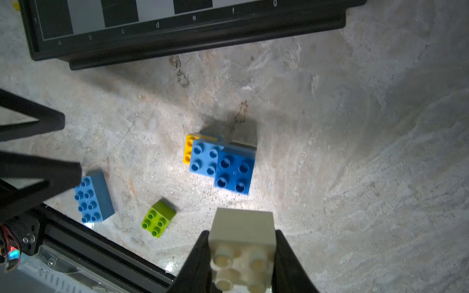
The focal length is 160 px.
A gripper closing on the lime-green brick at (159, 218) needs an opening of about 3.3 cm.
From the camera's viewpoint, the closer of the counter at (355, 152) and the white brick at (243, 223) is the white brick.
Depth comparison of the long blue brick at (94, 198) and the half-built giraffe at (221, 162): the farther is the long blue brick.
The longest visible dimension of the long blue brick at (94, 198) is 6.4 cm.
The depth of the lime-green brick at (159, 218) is 22.6 cm.
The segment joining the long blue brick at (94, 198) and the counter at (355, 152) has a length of 35.6 cm.
